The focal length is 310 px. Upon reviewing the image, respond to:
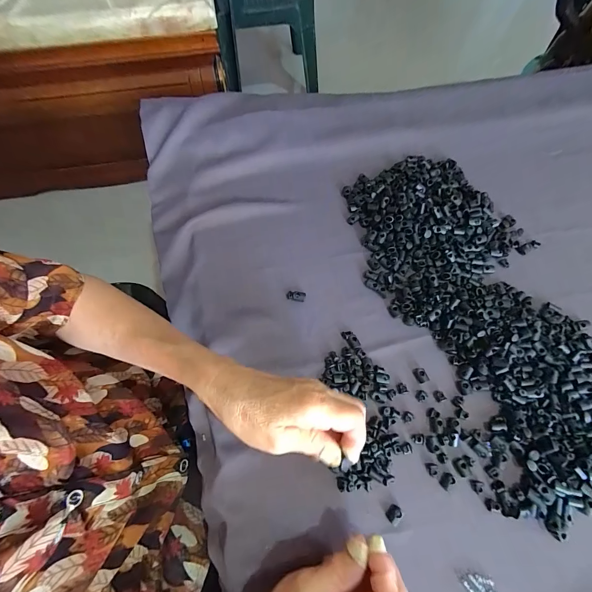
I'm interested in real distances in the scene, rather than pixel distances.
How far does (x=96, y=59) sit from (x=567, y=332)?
1099 millimetres

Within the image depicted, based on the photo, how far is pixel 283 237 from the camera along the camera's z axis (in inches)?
15.61

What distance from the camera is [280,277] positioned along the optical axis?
1.230 ft

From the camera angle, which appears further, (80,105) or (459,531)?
(80,105)

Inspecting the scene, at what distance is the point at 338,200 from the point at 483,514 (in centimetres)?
37.6

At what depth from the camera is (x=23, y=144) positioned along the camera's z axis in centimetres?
96.7

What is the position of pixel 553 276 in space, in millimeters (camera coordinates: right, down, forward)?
(318, -24, 384)

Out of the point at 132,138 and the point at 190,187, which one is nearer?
the point at 190,187

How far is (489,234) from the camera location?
39.5 cm

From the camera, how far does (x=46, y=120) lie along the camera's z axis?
0.910 metres

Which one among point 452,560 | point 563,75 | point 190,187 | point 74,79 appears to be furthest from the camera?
point 74,79

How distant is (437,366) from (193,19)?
2.963ft

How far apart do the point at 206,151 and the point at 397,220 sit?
0.284 m

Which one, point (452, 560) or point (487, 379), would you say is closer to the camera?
point (452, 560)

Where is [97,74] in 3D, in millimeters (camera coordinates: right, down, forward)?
(-513, -573, 805)

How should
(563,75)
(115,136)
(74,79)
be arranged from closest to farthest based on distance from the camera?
(563,75), (74,79), (115,136)

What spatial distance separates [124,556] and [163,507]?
4.5 cm

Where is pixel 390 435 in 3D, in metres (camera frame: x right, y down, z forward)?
(0.092, 0.136, 0.304)

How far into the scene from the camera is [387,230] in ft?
1.275

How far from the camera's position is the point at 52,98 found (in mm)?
853

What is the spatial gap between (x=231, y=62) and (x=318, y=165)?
43.87 inches

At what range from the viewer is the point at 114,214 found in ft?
3.905

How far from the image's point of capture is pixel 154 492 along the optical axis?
1.015 ft
